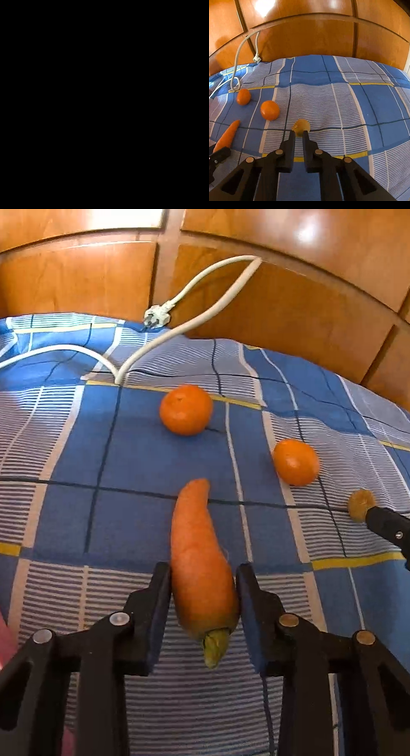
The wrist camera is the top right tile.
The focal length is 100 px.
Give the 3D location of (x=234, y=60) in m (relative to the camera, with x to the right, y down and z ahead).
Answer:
(-0.316, -0.188, 0.291)

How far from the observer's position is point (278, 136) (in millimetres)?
138

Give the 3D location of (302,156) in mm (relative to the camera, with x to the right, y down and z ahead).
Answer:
(-9, 77, 116)

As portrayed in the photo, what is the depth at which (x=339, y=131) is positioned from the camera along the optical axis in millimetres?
136

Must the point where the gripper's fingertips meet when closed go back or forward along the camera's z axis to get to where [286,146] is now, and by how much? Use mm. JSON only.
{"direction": "back", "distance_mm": 44}

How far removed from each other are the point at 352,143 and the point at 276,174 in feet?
0.369

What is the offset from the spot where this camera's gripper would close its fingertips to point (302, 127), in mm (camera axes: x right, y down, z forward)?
(4, -9, 4)

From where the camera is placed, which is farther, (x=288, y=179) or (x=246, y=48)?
(x=246, y=48)

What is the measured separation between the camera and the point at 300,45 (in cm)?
29.4

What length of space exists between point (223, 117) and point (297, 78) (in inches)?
8.64

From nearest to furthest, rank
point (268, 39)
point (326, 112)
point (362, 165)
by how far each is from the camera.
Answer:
point (362, 165) → point (326, 112) → point (268, 39)

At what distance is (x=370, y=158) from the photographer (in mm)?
99

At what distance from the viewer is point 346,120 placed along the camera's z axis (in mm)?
148

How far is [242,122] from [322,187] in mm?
190

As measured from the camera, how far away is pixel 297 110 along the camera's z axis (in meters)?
0.170

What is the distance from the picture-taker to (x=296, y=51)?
0.310 metres

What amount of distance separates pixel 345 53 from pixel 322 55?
0.105 m

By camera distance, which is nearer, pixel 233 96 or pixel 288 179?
pixel 288 179

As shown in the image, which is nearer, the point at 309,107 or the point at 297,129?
the point at 297,129

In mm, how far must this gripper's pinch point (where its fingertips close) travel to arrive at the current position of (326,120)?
52

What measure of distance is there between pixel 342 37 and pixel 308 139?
1.114 ft

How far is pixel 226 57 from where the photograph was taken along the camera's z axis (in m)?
0.273

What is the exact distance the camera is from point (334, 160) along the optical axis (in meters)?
0.066

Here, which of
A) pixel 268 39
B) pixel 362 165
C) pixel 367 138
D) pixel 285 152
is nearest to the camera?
pixel 285 152

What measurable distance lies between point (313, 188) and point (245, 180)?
92mm

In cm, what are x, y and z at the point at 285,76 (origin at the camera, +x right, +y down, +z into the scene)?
(-5.9, -6.2, 22.9)

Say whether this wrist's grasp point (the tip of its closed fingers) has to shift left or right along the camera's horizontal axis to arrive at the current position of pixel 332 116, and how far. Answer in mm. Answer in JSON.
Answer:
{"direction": "right", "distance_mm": 53}
